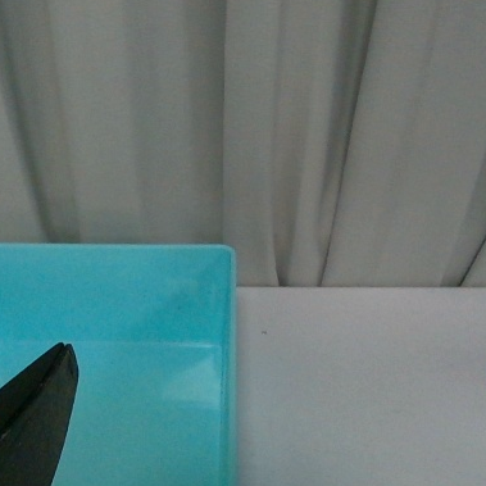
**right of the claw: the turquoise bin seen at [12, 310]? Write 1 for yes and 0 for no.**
0

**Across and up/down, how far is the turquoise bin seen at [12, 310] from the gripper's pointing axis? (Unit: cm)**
Shift 20.0 cm left and 21.1 cm down.

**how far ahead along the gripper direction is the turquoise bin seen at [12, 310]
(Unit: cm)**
Looks like 28.2 cm.

